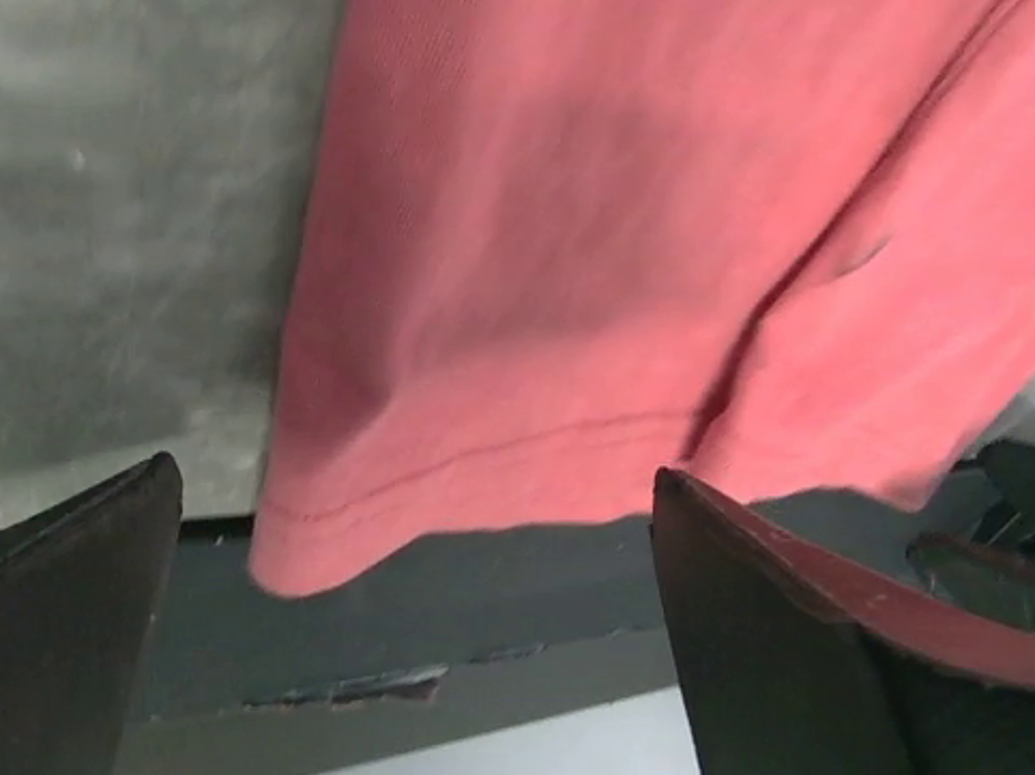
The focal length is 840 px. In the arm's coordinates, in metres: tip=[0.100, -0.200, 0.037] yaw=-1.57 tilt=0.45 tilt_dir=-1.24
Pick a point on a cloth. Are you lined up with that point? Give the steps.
Cloth: at (729, 170)
Spot straight below the gripper: (374, 411)
Offset right in the picture ≈ 0.081 m
Offset up in the picture ≈ 0.031 m
Picture right, in the arm's axes = (cos(yaw), sin(yaw)) = (cos(-1.57), sin(-1.57)) = (0.001, -1.000)
Picture up, in the arm's axes = (-sin(yaw), cos(yaw)) = (1.000, 0.001)
Move = offset right × picture right + offset up × picture up = 0.081 × (0.001, -1.000) + 0.031 × (1.000, 0.001) = (0.031, -0.081) m
Goal = tip + move = (0.100, -0.200) + (0.031, -0.081) = (0.131, -0.281) m
Length of the move = √(0.031² + (-0.081)²) = 0.087 m
Lined up (within 0.02 m)? 0.087 ≥ 0.02, so no
